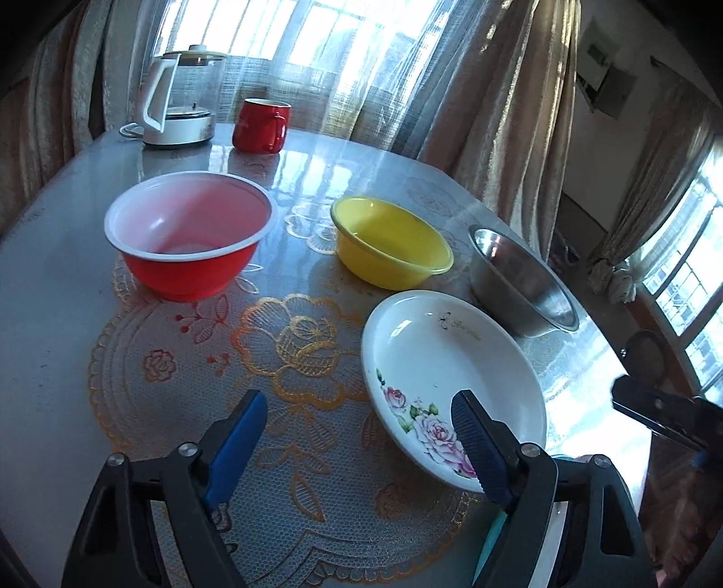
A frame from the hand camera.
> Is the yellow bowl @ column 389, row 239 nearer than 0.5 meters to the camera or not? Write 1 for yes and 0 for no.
1
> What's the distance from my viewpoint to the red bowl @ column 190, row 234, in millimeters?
~183 millimeters
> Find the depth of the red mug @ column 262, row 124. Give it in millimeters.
~321 millimeters
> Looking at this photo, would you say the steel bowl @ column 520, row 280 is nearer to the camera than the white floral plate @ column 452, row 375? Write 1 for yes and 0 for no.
0
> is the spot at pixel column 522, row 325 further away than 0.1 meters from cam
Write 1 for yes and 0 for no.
1
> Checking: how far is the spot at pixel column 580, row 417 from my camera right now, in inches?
~8.8 inches
